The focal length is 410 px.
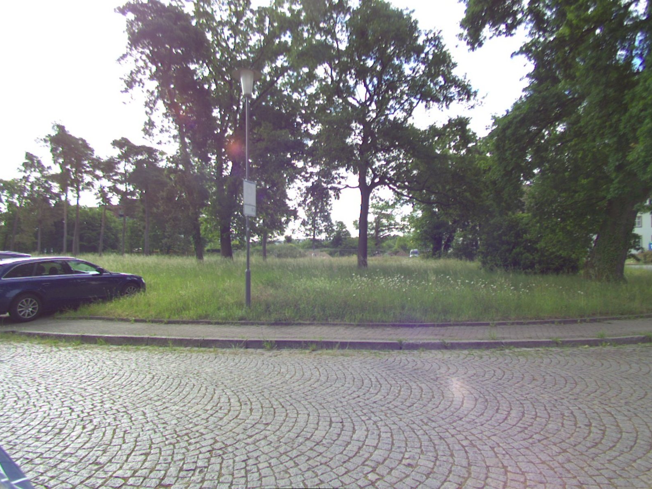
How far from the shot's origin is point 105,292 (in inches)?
408

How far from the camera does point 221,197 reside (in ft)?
116

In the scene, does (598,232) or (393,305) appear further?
(598,232)

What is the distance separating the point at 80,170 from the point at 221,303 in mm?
62768

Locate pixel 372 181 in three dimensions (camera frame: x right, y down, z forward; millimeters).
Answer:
(2737, -3646, 24475)

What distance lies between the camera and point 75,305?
393 inches

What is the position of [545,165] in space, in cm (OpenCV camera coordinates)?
(955, -334, 1814)

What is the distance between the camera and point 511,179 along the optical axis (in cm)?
1401

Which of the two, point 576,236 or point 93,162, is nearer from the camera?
point 576,236

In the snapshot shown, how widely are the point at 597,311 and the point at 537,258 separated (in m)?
14.7

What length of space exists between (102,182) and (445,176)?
249 feet

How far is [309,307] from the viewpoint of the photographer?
863cm

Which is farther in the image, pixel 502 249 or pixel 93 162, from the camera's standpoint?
pixel 93 162

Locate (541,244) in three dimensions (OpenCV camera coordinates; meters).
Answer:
(12.24, -0.02, 23.69)

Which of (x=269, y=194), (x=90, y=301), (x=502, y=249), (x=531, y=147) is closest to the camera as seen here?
(x=90, y=301)

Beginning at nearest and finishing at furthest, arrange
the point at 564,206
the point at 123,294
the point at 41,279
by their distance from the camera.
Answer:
the point at 41,279 → the point at 123,294 → the point at 564,206

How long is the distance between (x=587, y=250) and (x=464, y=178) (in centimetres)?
656

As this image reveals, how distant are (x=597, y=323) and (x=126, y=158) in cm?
6793

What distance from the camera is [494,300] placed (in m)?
9.42

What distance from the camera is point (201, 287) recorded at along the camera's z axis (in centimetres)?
1103

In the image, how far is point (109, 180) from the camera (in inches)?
2638

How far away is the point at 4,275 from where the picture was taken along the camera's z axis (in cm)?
885

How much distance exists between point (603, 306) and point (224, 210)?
96.9ft
